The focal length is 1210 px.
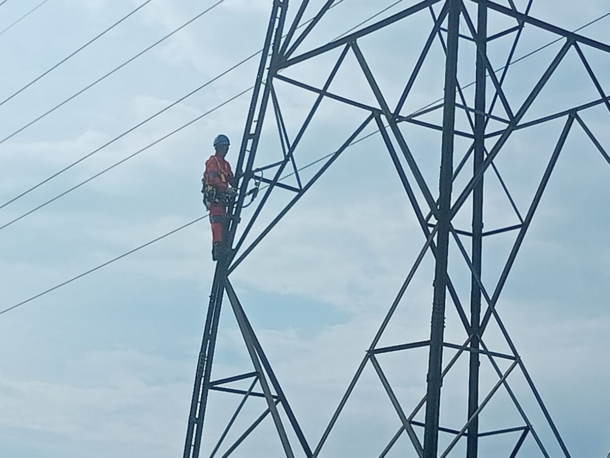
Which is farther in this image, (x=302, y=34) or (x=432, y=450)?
(x=302, y=34)

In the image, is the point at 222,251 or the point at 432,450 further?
the point at 222,251

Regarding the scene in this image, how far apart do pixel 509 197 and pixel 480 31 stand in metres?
2.68

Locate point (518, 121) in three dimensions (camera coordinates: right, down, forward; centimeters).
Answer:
(309, -156, 1756)

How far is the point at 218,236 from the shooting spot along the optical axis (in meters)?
19.3

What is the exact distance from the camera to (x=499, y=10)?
16.7 meters

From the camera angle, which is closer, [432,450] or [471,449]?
[432,450]

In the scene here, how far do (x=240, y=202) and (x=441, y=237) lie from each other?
460 centimetres

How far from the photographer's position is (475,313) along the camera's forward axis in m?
18.5

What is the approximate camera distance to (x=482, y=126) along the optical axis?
19094mm

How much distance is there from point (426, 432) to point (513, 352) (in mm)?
2588

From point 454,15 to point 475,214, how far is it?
4.00 meters

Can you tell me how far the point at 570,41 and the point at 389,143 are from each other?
3036 mm

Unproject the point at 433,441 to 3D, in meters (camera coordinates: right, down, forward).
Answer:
(1.59, 2.63, 15.02)

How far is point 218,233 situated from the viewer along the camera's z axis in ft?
63.4

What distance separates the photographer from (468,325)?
58.9 ft

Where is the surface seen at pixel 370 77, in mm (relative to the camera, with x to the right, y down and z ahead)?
(916, -2112, 16859)

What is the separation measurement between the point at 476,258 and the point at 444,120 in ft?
12.2

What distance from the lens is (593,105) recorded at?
1783 centimetres

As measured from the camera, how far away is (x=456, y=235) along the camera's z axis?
16.4m

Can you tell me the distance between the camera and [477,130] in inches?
751
